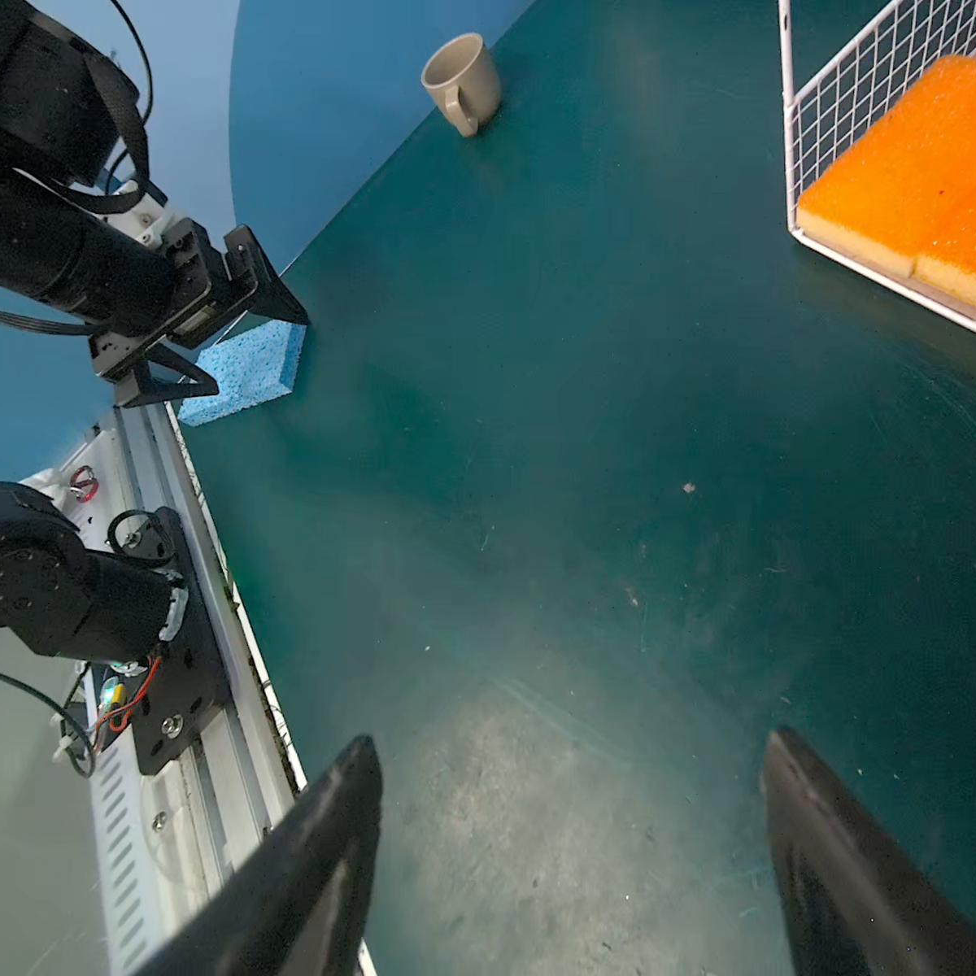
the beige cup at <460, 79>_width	6.3cm
